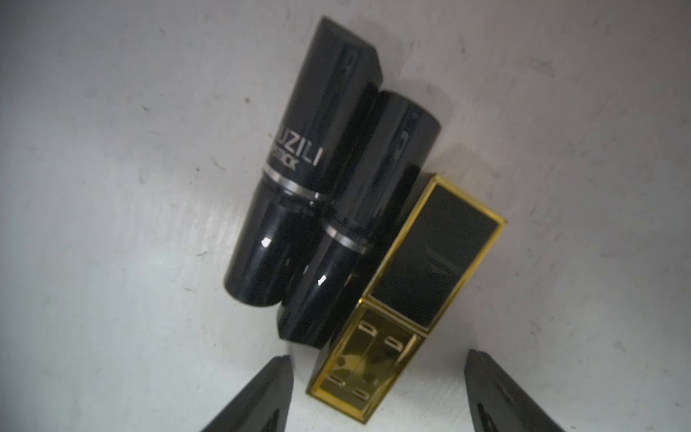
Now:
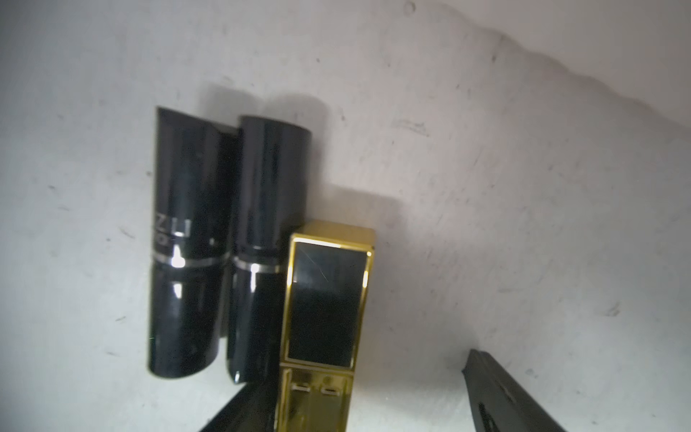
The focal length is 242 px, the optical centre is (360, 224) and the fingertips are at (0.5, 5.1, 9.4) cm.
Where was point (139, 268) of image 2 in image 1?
[227, 202]
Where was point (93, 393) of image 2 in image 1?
[167, 327]
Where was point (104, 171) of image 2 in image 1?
[201, 94]
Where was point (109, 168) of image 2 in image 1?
[207, 91]
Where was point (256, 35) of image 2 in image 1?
out of view
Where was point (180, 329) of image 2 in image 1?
[265, 256]
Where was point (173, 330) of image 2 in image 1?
[259, 254]
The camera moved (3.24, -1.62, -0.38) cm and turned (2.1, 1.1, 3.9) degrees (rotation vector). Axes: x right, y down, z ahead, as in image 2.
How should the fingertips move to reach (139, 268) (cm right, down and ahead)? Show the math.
Match in image 1: (227, 202)
Lens distortion: small
Corrected for the turn = (227, 202) rotated by (-2.1, -1.1, -3.9) degrees = (220, 220)
Disparity in x = 220 - 139 = 81 px
Pixels from centre = 220 - 360 = -140 px
Depth = (focal length · move right - pixels from centre · move ahead) / disparity = (242 · 3.24 - (-140) · (-0.38)) / 81 = (784.08 - 53.2) / 81 = 730.88 / 81 = 9.0 cm
Right of the camera ≈ -8.3 cm
Down from the camera ≈ 1.5 cm
From the fingertips = (right, down, depth) - fingertips = (-8.3, 1.5, 9.0) - (0.5, 5.1, 9.4) = (-8.8, -3.6, -0.4) cm
Between the fingers? no
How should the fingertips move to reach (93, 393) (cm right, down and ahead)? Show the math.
Match in image 1: (167, 327)
Lens distortion: small
Corrected for the turn = (167, 327) rotated by (-2.1, -1.1, -3.9) degrees = (164, 353)
Disparity in x = 164 - 93 = 71 px
Pixels from centre = 164 - 360 = -196 px
Depth = (focal length · move right - pixels from centre · move ahead) / disparity = (242 · 3.24 - (-196) · (-0.38)) / 71 = (784.08 - 74.48) / 71 = 709.6 / 71 = 10.0 cm
Right of the camera ≈ -11.2 cm
Down from the camera ≈ 6.5 cm
From the fingertips = (right, down, depth) - fingertips = (-11.2, 6.5, 10.0) - (0.5, 5.1, 9.4) = (-11.7, 1.4, 0.6) cm
Between the fingers? no
